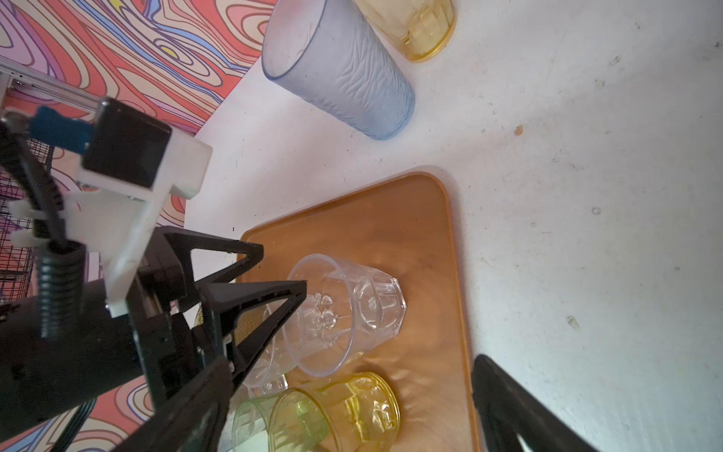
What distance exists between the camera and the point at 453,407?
0.203m

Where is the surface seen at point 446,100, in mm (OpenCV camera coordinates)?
(97, -114, 248)

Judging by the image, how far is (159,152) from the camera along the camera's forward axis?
0.119m

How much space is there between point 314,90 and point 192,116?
0.740m

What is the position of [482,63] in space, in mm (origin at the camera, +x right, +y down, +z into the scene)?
(124, -138, 229)

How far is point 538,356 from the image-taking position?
0.175 m

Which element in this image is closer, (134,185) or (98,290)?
(134,185)

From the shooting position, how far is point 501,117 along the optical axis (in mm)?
213

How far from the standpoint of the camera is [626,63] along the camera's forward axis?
168 mm

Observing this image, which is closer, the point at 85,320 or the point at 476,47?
the point at 85,320

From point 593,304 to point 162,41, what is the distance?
80.5 cm

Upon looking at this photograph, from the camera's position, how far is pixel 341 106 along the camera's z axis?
222 millimetres

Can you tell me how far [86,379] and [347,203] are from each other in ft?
0.804

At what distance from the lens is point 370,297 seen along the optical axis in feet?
0.684

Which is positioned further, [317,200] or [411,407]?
[317,200]

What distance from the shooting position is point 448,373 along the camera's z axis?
209mm

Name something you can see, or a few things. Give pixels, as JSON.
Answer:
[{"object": "pale blue glass", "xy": [343, 82]}]

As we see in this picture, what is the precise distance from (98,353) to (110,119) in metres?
0.107
